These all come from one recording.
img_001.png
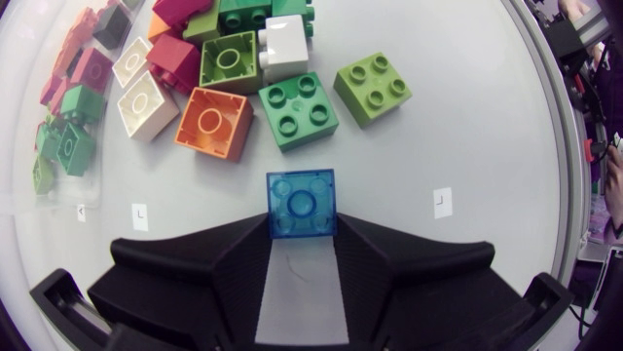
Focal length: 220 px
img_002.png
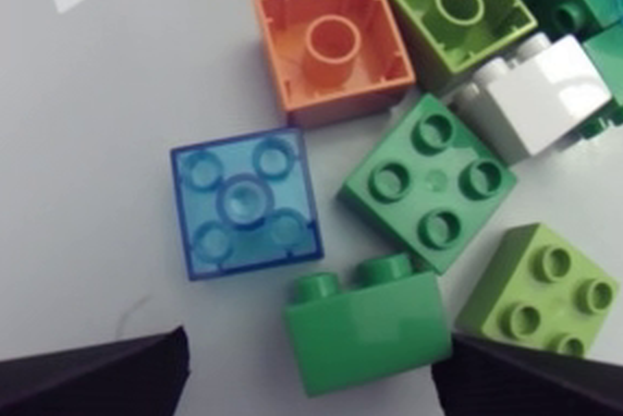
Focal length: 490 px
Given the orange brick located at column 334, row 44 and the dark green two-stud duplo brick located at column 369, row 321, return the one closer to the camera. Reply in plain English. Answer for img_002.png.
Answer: The nearer one is the dark green two-stud duplo brick.
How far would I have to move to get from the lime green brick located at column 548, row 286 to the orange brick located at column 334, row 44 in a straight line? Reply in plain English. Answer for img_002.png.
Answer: Roughly 81mm in a straight line.
